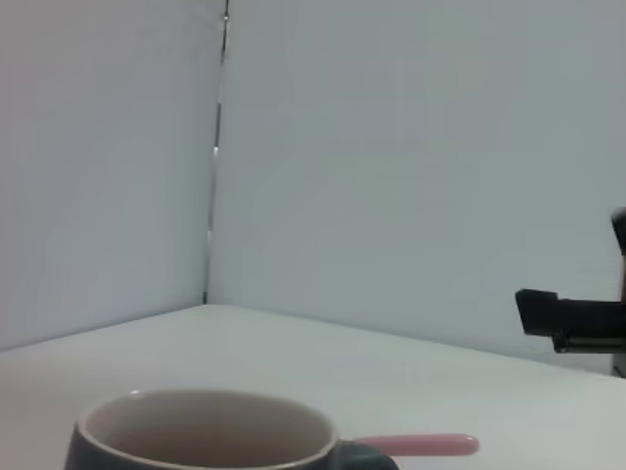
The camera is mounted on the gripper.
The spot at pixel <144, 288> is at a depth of 0.839 meters.
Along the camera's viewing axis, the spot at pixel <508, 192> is 0.828 meters out.
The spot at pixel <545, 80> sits 0.809 meters from the camera.
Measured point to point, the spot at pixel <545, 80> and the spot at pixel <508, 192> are 0.102 meters apart.
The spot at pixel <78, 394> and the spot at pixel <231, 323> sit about 0.263 meters from each other.
